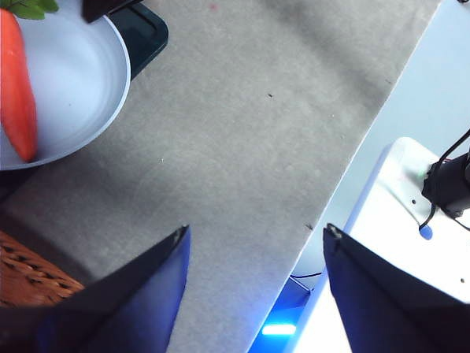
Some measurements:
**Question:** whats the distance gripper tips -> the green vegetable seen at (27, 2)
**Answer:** 0.349 metres

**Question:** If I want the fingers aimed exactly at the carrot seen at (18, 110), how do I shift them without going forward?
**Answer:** Left by 0.205 metres, then up by 0.007 metres

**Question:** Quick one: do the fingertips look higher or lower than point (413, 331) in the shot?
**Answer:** Higher

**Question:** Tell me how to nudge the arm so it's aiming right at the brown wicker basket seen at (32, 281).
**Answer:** Left by 0.163 metres, then down by 0.099 metres

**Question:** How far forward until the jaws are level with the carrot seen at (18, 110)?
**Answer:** 0.190 metres

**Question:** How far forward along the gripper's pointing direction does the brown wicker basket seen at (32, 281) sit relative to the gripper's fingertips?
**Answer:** 0.098 metres

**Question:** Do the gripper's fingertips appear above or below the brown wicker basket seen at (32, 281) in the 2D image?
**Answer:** Above

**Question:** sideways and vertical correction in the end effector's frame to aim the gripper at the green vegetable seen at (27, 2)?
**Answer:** Left by 0.218 metres, then up by 0.097 metres

